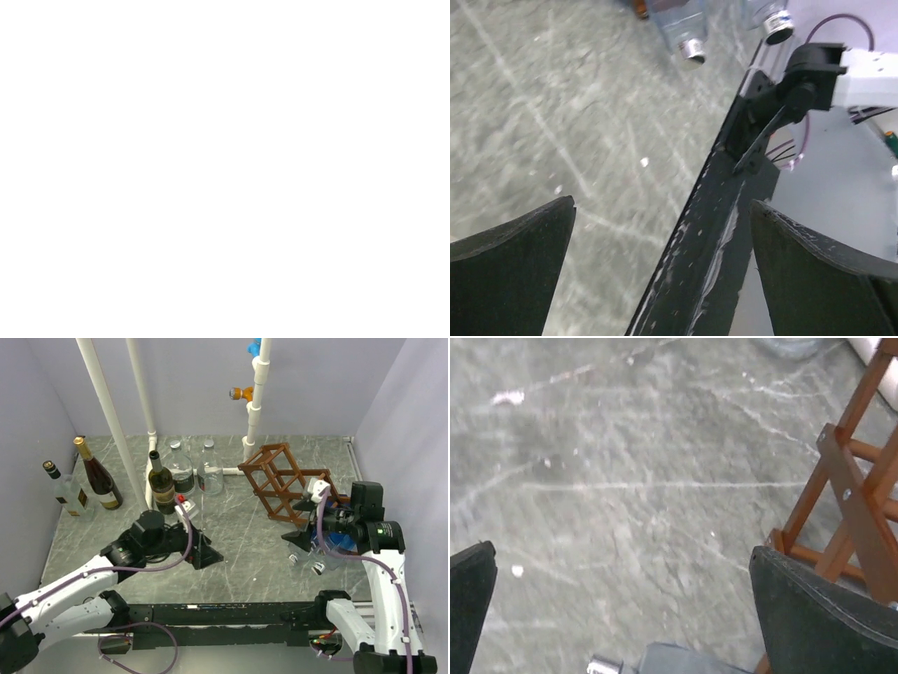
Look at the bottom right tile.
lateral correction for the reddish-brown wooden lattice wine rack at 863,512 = right
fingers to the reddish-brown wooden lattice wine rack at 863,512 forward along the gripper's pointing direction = 6.6cm
